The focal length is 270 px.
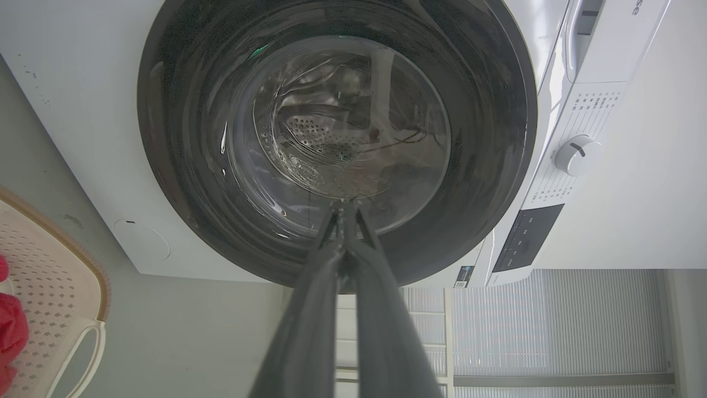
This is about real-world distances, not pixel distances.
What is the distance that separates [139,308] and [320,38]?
0.718 meters

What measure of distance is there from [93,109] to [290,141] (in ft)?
0.949

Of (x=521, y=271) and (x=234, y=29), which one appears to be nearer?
(x=234, y=29)

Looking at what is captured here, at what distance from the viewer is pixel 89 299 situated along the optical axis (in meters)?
0.376

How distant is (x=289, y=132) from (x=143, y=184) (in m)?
0.269

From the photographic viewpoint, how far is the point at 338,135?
42.1 centimetres

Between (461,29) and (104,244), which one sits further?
(104,244)

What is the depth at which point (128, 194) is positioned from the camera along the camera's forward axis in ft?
1.526

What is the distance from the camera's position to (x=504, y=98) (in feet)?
0.980

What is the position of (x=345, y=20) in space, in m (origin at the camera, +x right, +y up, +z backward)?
(-0.007, 0.186, -0.293)

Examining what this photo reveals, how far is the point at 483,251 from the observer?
48.9 cm

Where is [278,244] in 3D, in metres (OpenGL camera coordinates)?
(-0.122, -0.088, -0.448)

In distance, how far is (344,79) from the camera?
37.2cm

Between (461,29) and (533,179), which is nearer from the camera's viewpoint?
(461,29)

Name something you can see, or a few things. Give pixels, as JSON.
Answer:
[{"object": "laundry basket", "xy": [49, 276]}]

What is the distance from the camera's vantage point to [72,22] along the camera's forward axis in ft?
1.041

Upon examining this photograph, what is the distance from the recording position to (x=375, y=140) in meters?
0.418

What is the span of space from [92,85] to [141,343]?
591mm
